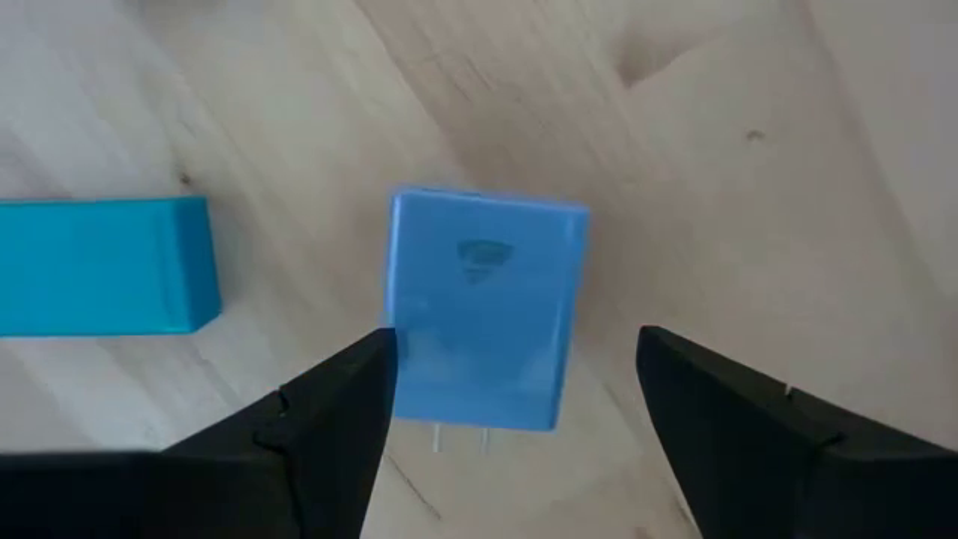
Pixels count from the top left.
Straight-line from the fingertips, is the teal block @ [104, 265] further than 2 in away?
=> yes
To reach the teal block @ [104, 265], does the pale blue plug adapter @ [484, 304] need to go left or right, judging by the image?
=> left
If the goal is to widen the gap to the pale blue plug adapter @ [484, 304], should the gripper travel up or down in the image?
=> down
